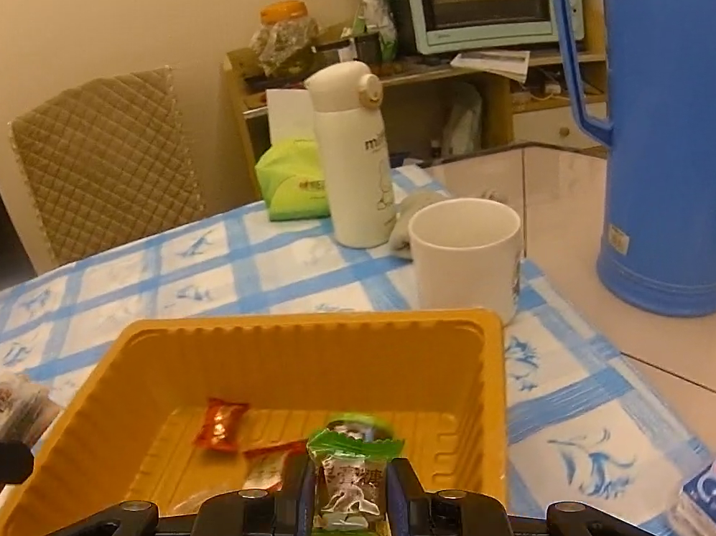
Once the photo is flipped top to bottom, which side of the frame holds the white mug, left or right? Right.
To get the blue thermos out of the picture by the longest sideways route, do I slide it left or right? Left.
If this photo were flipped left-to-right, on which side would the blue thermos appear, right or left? Left.
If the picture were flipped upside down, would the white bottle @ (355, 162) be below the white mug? Yes.
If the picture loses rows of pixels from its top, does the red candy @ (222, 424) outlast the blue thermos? Yes.
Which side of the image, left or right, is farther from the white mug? Left.
